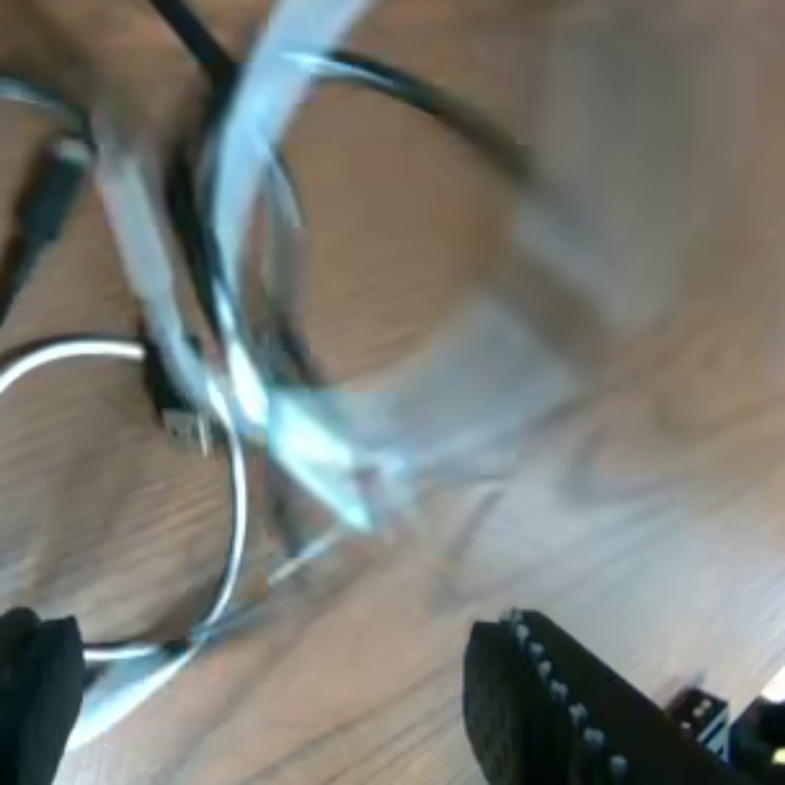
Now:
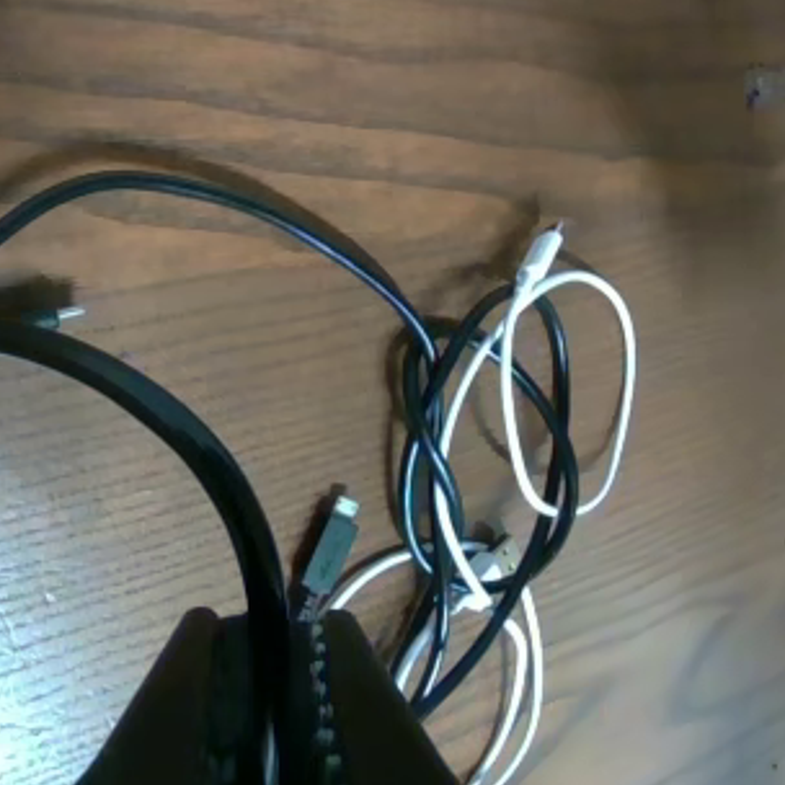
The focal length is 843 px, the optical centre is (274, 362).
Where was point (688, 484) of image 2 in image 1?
[430, 349]
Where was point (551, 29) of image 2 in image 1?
out of view
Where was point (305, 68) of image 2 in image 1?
out of view
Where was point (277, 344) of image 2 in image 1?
out of view
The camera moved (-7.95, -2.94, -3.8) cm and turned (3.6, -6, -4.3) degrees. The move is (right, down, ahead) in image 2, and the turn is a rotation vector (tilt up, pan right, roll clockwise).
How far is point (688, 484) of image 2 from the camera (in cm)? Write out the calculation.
Match in image 1: (430, 349)
Lens distortion: small
With the camera's turn undone = (430, 349) rotated by (-3.6, 6, 4.3) degrees = (522, 418)
Disparity in x = 522 − 688 = -166 px
Pixels from centre = 522 − 274 = 248 px
Depth = (focal length × move right − pixels from centre × move ahead) / disparity = (843 × (-7.95) − 248 × (-3.8)) / (-166) = (-6701.85 − (-942.4)) / (-166) = -5759.45 / (-166) = 34.7 cm
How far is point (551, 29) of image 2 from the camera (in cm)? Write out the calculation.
Match in image 1: out of view, so can't triangulate
Depth ≈ 26.1 cm
